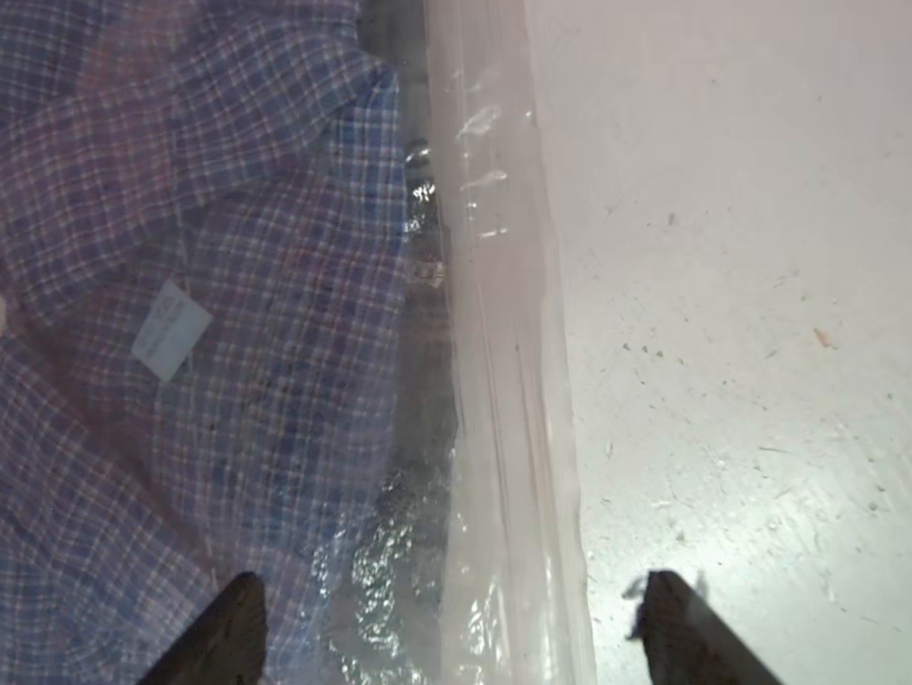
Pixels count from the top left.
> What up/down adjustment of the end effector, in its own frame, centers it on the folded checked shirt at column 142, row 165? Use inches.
Move 2.1 in up.
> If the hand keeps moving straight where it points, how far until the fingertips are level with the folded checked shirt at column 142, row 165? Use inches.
3.4 in or so.
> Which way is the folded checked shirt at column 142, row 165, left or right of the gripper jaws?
Should be left.
